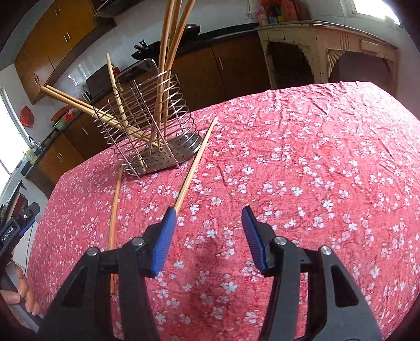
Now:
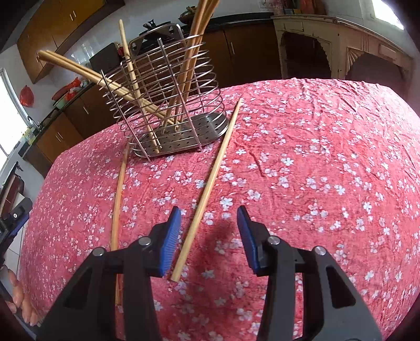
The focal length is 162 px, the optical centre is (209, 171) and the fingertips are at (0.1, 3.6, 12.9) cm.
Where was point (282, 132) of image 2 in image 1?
[247, 145]
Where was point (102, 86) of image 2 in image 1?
[96, 118]
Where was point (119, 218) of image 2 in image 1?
[115, 225]
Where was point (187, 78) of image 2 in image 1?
[162, 108]
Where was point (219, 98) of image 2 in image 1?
[191, 121]
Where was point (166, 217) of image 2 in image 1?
[149, 221]
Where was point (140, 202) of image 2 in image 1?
[131, 212]
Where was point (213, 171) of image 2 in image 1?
[185, 183]
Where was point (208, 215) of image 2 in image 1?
[180, 219]
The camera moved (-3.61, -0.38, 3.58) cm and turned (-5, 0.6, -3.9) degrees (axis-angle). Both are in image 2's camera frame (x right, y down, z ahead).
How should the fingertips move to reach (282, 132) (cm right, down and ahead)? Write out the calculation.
In image 1: (247, 145)
Lens distortion: too large to triangulate
Estimated depth ≈ 18.0 cm
Right of the camera ≈ 9.0 cm
Down from the camera ≈ -4.7 cm
Offset = (right, down, depth) − fingertips = (9.0, -4.7, 18.0) − (0.1, 3.6, 12.9) = (8.9, -8.3, 5.1) cm
Between the fingers? no
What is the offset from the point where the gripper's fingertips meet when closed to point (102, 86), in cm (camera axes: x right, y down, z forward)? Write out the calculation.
In image 1: (96, 118)
Lens distortion: too large to triangulate
Estimated depth ≈ 15.3 cm
Right of the camera ≈ -13.8 cm
Down from the camera ≈ -11.0 cm
Offset = (right, down, depth) − fingertips = (-13.8, -11.0, 15.3) − (0.1, 3.6, 12.9) = (-13.9, -14.6, 2.4) cm
Between the fingers? no
